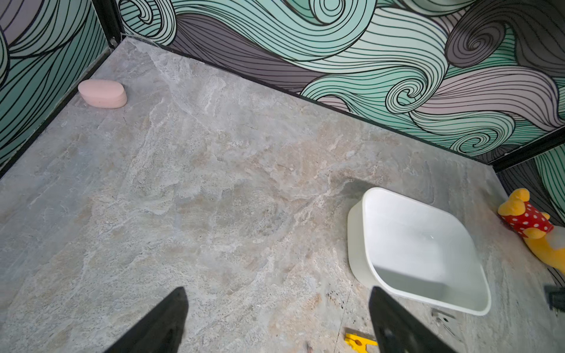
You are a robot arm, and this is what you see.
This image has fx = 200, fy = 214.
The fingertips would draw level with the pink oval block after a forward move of 29 cm.
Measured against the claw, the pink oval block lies left.
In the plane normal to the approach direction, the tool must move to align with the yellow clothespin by 12 cm right and 24 cm down.
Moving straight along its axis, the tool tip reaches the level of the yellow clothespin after 10 cm.
